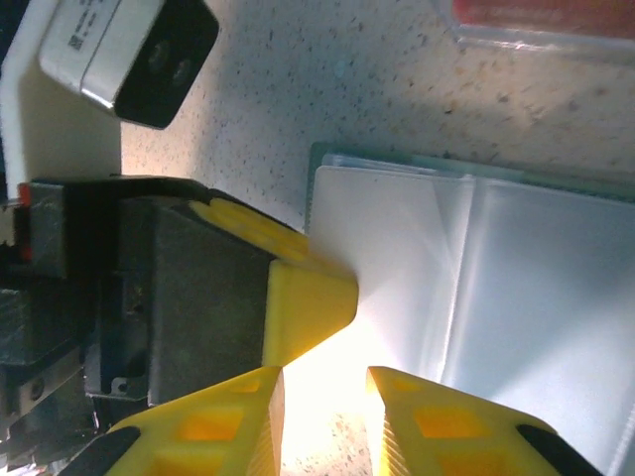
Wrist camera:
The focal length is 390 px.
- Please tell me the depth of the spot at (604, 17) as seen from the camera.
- 10 cm
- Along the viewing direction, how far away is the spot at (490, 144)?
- 13 cm
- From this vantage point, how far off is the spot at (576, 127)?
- 11 cm
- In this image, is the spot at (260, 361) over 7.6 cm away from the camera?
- yes
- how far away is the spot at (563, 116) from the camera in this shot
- 11 cm
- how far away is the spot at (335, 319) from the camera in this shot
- 13 cm
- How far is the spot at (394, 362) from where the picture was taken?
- 16 cm
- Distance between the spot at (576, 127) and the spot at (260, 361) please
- 11 cm
